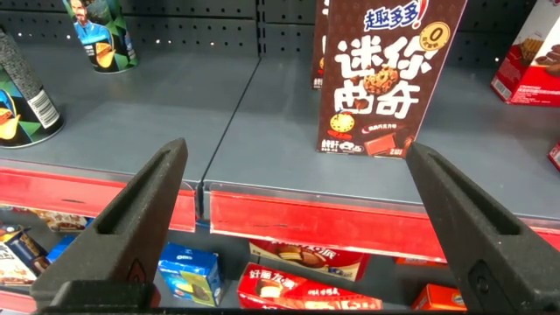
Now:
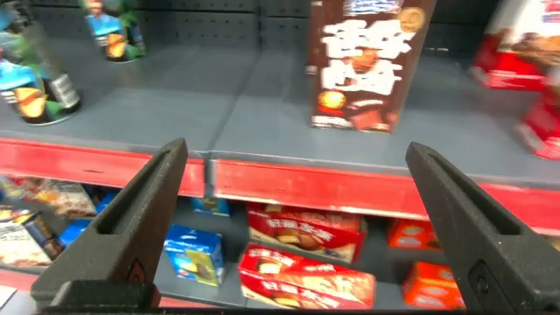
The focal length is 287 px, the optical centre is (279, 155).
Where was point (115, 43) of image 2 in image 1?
[103, 52]
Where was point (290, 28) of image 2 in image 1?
[292, 35]
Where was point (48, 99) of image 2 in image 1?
[22, 120]
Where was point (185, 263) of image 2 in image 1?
[180, 284]
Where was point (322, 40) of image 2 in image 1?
[333, 59]
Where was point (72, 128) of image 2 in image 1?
[50, 151]
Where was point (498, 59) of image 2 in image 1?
[522, 72]
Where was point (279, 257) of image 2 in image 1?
[280, 279]
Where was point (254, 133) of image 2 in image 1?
[252, 158]
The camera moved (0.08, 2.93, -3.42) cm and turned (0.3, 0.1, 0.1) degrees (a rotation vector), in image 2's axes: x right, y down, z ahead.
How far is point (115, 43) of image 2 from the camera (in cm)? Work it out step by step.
Same point in image 1: (103, 52)
Lens distortion: small
With the camera's turn undone = (103, 52) rotated by (-0.3, -0.1, -0.1) degrees = (102, 54)
Shift in x = 102 − 115 = -13 px
Pixels from centre = 102 − 279 = -177 px
Depth = (focal length × move right − pixels from centre × move ahead) ÷ shift = (287 × 0.08 − (-177) × (-3.42)) ÷ (-13) = (22.96 − 605.34) ÷ (-13) = -582.38 ÷ (-13) = 44.8 cm
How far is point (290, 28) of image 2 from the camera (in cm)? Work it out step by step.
Same point in image 1: (292, 35)
Lens distortion: small
With the camera's turn undone = (292, 35) rotated by (-0.3, -0.1, -0.1) degrees = (291, 37)
Shift in y = 37 − 28 = 9 px, too small to triangulate
Estimated depth ≈ 47.7 cm
